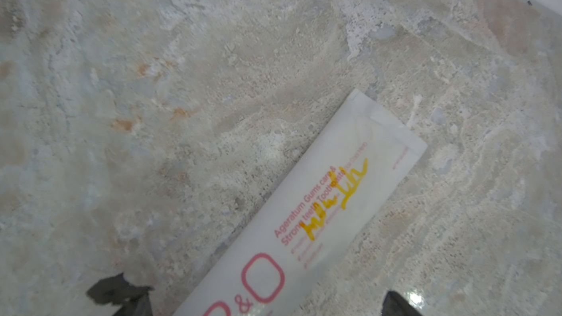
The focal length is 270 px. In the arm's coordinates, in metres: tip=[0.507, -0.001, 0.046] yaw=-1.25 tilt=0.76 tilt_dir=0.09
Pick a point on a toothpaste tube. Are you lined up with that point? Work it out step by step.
Toothpaste tube: at (296, 237)
Spot straight below the gripper: (260, 287)
Gap right in the picture ≈ 0.019 m
Gap up in the picture ≈ 0.018 m
Picture right, in the arm's axes = (cos(yaw), sin(yaw)) = (cos(-1.25), sin(-1.25)) = (0.315, -0.949)
Picture up, in the arm's axes = (-sin(yaw), cos(yaw)) = (0.949, 0.315)
Move = gap right * picture right + gap up * picture up = 0.019 * (0.315, -0.949) + 0.018 * (0.949, 0.315) = (0.023, -0.012) m
New position = tip + move = (0.507, -0.001) + (0.023, -0.012) = (0.530, -0.013) m
Distance to move = sqrt(0.023^2 + (-0.012)^2) = 0.026 m
Lined up (within 0.02 m)? 0.026 >= 0.02, so no
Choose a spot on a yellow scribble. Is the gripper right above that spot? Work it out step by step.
Yellow scribble: at (339, 197)
Spot straight below the gripper: (260, 287)
Gap right in the picture ≈ 0.043 m
Gap up in the picture ≈ 0.037 m
Picture right, in the arm's axes = (cos(yaw), sin(yaw)) = (cos(-1.25), sin(-1.25)) = (0.315, -0.949)
Picture up, in the arm's axes = (-sin(yaw), cos(yaw)) = (0.949, 0.315)
Move = gap right * picture right + gap up * picture up = 0.043 * (0.315, -0.949) + 0.037 * (0.949, 0.315) = (0.049, -0.029) m
New position = tip + move = (0.507, -0.001) + (0.049, -0.029) = (0.556, -0.030) m
Distance to move = sqrt(0.049^2 + (-0.029)^2) = 0.057 m
Lined up (within 0.02 m)? 0.057 >= 0.02, so no
